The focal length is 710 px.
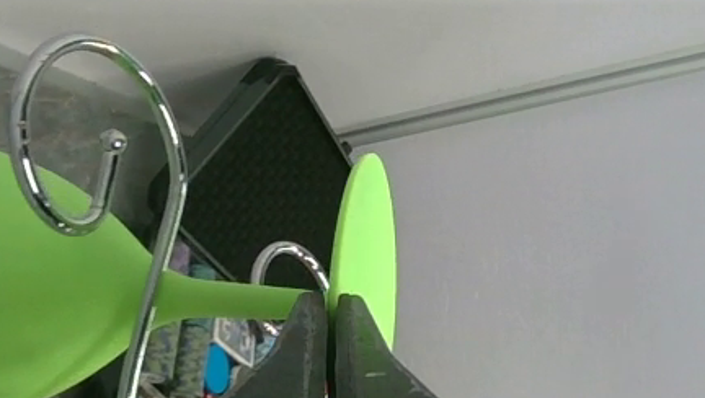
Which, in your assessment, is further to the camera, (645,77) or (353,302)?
(645,77)

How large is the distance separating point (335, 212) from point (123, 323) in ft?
2.416

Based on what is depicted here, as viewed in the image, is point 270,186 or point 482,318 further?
point 482,318

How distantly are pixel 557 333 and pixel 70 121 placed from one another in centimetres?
67.7

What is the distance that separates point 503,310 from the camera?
0.994m

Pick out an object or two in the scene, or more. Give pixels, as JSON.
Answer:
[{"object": "rack curl", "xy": [162, 145]}]

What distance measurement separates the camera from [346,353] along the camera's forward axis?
0.340ft

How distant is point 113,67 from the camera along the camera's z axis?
71.4 cm

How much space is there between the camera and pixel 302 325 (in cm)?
11.4

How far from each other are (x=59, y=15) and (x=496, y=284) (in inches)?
26.35

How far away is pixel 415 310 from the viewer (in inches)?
40.65

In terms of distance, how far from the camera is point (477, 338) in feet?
3.280

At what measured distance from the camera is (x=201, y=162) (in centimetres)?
70.3

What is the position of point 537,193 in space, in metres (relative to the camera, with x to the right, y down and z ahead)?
(0.261, -0.008, 0.999)

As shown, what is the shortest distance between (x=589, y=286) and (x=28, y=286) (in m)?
0.906

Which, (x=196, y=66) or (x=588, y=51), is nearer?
(x=196, y=66)

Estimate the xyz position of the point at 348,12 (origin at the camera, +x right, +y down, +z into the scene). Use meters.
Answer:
(-0.004, -0.177, 0.674)

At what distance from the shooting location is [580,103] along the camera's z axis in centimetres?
99.6
